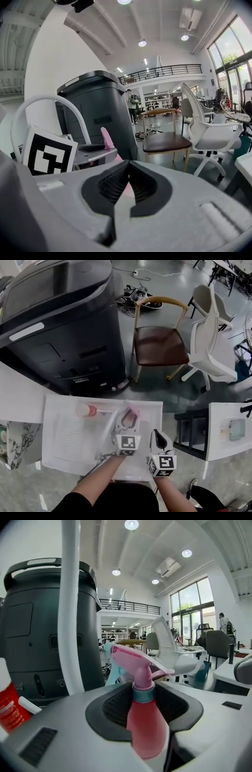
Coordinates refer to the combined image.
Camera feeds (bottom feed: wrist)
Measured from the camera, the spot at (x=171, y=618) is 5.16 m away.
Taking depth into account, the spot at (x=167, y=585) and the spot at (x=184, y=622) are 3.05 m apart.
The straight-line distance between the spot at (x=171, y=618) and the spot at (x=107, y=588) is 5.18 m.
